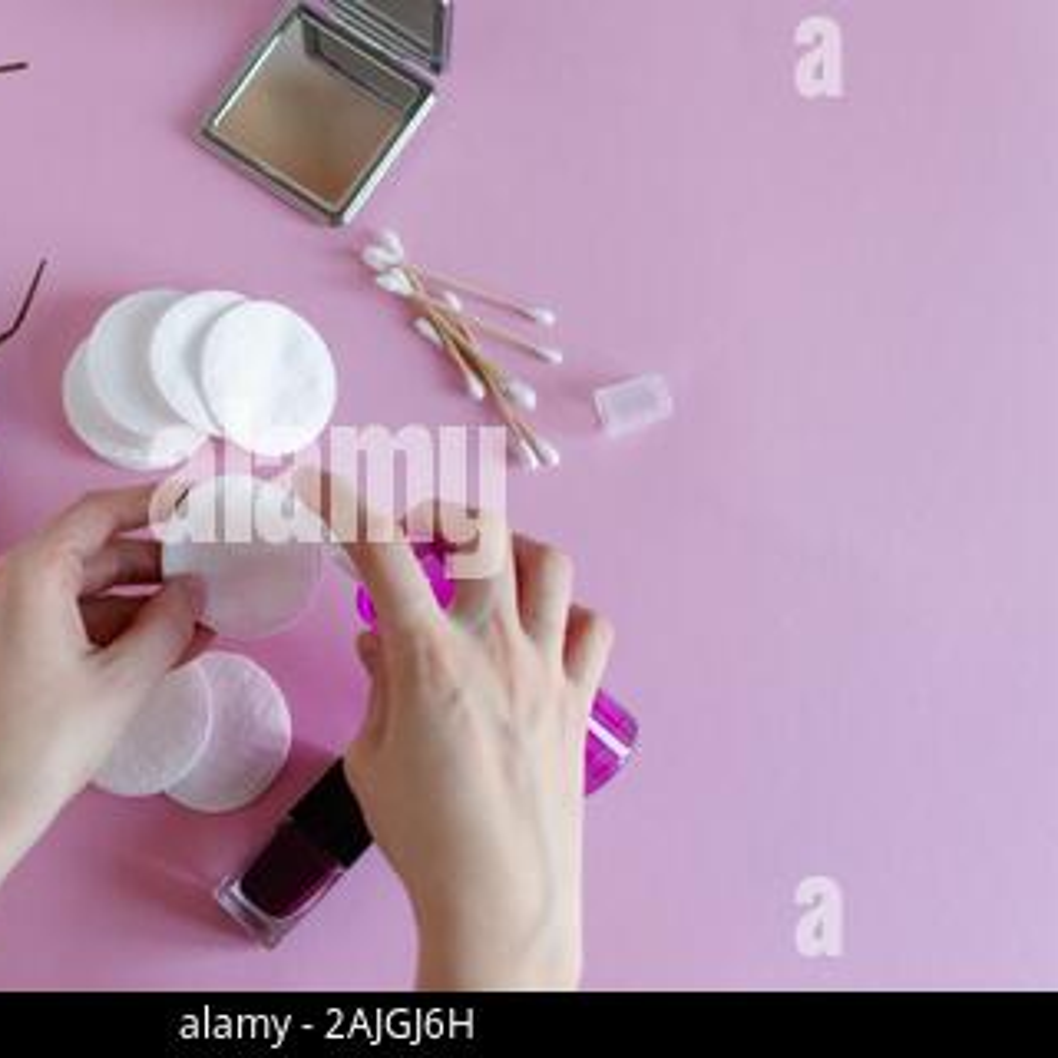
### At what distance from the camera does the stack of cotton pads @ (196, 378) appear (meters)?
0.80m

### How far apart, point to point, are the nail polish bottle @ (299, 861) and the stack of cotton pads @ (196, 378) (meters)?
0.18m

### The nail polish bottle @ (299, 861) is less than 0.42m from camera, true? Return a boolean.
false

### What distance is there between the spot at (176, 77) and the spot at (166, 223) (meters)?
0.06m

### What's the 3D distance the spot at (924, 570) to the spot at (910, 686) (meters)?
0.04m

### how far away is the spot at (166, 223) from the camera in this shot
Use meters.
0.84m

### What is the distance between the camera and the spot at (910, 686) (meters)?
0.82m

